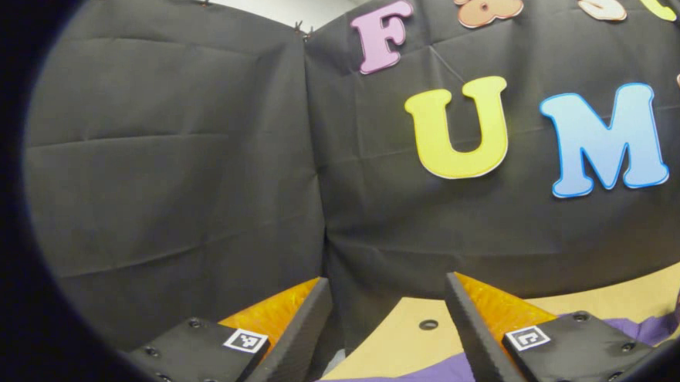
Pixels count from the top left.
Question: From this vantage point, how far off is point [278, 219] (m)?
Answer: Roughly 1.087m.

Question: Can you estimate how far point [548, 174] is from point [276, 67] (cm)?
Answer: That's roughly 132.5cm.

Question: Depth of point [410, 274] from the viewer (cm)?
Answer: Around 96.1cm.

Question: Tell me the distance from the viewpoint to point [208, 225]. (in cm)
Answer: 81.2cm from the camera.

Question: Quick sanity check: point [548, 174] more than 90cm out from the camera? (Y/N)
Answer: N

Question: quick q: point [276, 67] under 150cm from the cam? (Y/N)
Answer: Y

